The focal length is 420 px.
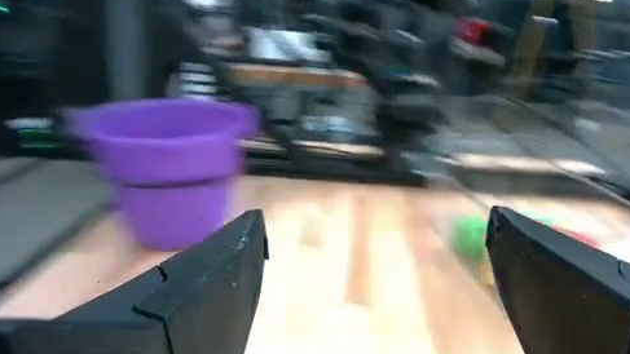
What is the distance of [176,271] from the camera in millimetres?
74

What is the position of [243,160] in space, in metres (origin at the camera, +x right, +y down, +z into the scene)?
(-0.110, -0.026, 0.666)

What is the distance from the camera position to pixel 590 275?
0.066 meters

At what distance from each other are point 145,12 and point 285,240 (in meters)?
0.364

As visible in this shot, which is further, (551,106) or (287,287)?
(551,106)

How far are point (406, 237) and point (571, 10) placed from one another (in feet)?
15.267

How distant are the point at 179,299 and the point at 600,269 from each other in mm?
69

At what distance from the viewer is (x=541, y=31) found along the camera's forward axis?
12.744 feet

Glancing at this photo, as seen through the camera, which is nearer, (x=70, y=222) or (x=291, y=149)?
(x=70, y=222)

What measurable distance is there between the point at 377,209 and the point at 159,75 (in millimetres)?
360

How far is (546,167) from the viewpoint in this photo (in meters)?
0.652

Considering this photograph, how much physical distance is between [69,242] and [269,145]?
345 mm

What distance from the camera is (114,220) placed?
20.35 inches

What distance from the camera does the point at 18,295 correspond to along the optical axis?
387mm

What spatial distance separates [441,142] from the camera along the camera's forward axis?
0.642 metres

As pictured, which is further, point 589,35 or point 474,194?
point 589,35

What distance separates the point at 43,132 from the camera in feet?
2.303

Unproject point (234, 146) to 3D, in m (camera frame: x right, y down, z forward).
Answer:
(-0.080, -0.031, 0.430)

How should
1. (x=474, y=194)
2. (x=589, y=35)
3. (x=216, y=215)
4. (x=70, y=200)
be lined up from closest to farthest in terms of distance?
1. (x=216, y=215)
2. (x=70, y=200)
3. (x=474, y=194)
4. (x=589, y=35)

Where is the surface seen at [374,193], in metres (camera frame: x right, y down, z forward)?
(0.089, 0.023, 0.617)

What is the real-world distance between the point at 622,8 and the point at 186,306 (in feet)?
17.475

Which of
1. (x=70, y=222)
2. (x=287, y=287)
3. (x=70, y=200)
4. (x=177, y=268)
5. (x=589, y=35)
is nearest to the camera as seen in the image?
(x=177, y=268)

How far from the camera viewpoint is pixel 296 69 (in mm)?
1639
